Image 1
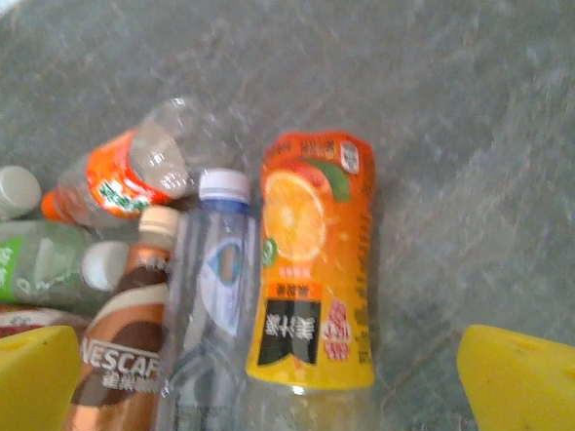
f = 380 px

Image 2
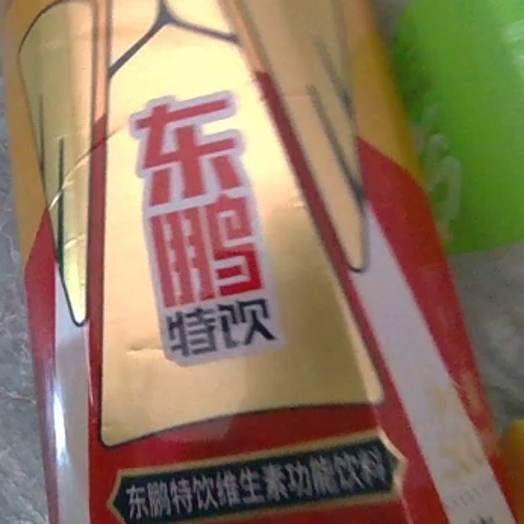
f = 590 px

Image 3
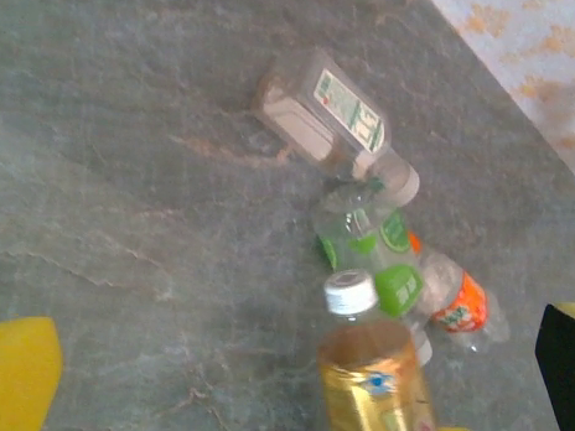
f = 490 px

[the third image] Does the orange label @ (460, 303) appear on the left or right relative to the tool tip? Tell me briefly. From what I can see, right.
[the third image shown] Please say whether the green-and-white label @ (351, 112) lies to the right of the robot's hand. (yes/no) yes
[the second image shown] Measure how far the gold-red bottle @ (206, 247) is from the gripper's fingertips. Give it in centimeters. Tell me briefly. 3.8 cm from the fingertips.
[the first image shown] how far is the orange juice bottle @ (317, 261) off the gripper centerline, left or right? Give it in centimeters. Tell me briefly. Maybe 2.3 cm to the right.
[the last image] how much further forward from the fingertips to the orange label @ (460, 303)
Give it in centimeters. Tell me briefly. 26.6 cm forward.
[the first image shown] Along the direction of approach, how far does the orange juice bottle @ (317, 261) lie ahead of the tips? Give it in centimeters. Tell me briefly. Estimated 8.0 cm.
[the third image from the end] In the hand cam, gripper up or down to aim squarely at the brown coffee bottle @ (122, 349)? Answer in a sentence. Shift down, then it points at the brown coffee bottle @ (122, 349).
